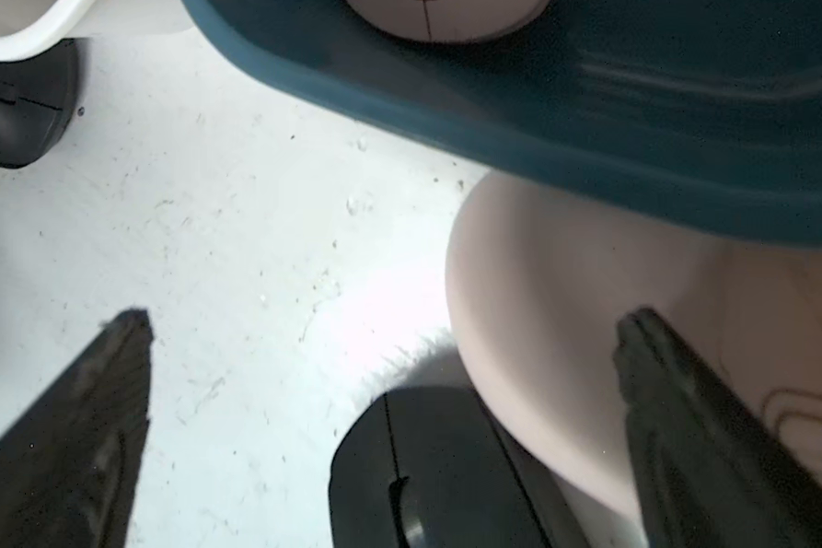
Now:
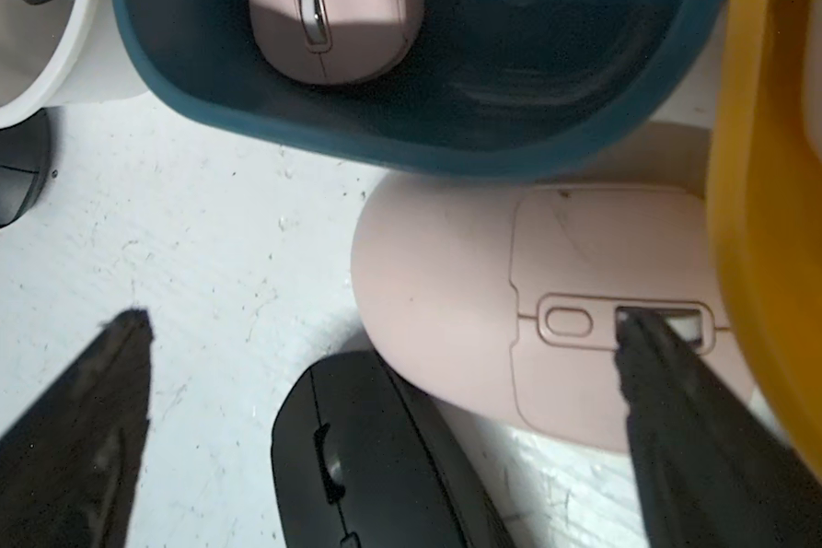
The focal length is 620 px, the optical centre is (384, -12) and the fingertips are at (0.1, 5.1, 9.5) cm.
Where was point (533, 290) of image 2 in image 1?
[756, 381]
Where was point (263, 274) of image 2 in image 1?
[325, 264]
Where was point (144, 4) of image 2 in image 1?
out of view
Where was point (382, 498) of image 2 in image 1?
out of view
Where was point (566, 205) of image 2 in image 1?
[807, 260]
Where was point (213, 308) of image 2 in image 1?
[260, 294]
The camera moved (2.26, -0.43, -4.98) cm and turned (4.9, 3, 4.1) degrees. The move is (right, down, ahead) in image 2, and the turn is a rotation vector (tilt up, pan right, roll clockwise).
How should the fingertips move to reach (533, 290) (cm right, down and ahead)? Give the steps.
In image 1: (756, 381)
Lens distortion: small
Without the rotation = (756, 381) rotated by (-4.9, -3, -4.1) degrees = (762, 418)
Parallax in x = 762 - 533 = 229 px
Pixels from centre = 762 - 384 = 378 px
Depth = (focal length · move right - pixels from centre · move ahead) / parallax = (620 · 2.26 - 378 · (-4.98)) / 229 = (1401.2 - (-1882.44)) / 229 = 3283.64 / 229 = 14.3 cm
Right of the camera ≈ 3.4 cm
Down from the camera ≈ 6.5 cm
Offset = (right, down, depth) - fingertips = (3.4, 6.5, 14.3) - (0.1, 5.1, 9.5) = (3.3, 1.4, 4.8) cm
Would closing now pinch that exact spot? no
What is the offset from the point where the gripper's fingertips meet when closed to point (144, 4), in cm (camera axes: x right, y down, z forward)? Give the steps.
In image 1: out of view, so can't triangulate
Estimated depth ≈ 18.3 cm
Right of the camera = (x - centre x) · depth / focal length = (144 - 384) · 18.3 / 620 = -7.1 cm
Down from the camera = (y - centre y) · depth / focal length = (4 - (-12)) · 18.3 / 620 = 0.5 cm
Offset = (right, down, depth) - fingertips = (-7.1, 0.5, 18.3) - (0.1, 5.1, 9.5) = (-7.2, -4.6, 8.8) cm
Would closing now pinch that exact spot? no
